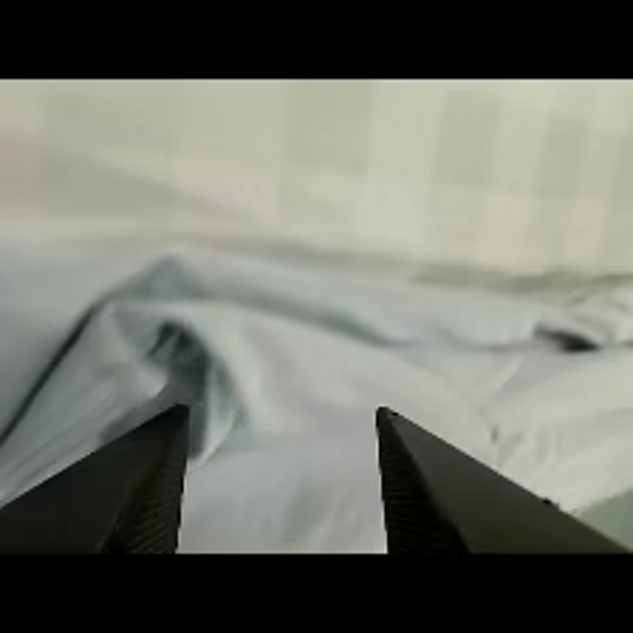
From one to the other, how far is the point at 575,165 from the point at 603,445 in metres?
0.20

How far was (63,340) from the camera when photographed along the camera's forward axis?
0.19 m

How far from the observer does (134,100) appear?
185 millimetres

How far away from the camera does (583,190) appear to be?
345 mm

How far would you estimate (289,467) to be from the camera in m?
0.26

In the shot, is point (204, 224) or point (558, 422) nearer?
point (204, 224)

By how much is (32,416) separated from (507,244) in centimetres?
22.1

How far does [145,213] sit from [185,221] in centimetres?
1.3

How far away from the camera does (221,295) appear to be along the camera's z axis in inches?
8.71

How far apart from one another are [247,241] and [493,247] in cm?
13.7

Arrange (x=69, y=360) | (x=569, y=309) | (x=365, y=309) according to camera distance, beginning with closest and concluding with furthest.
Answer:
(x=69, y=360) < (x=365, y=309) < (x=569, y=309)

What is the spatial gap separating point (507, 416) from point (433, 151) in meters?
0.16

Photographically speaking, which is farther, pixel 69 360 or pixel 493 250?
pixel 493 250

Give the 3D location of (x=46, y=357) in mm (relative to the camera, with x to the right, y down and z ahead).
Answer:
(-69, 8, 189)

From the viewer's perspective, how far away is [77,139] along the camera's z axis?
0.582 feet

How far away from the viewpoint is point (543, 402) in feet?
1.23

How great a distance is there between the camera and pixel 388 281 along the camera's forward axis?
0.27m

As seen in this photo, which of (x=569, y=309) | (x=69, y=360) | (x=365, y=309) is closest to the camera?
(x=69, y=360)

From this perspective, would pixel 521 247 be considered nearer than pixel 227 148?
No

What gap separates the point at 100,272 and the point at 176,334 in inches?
1.33

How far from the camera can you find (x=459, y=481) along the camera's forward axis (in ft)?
0.29

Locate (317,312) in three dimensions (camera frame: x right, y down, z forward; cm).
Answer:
(0.8, -0.6, 24.9)

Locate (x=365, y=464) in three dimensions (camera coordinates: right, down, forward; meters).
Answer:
(0.030, 0.059, 0.291)
